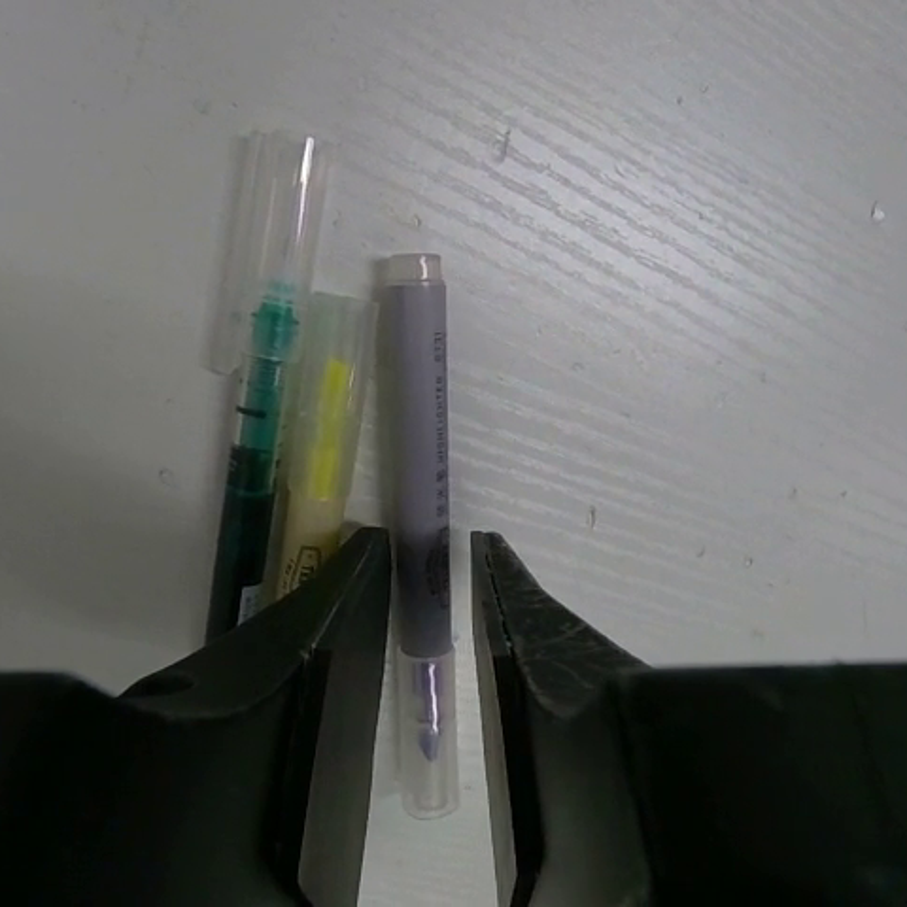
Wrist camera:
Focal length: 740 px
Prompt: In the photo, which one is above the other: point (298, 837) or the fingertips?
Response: the fingertips

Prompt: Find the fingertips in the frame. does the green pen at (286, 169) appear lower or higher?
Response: higher

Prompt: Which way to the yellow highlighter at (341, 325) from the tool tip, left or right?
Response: left

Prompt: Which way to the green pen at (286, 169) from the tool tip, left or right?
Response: left

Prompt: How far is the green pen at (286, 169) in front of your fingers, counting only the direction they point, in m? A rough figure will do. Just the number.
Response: 0.04

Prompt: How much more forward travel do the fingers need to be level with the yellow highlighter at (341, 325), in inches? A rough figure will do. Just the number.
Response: 1

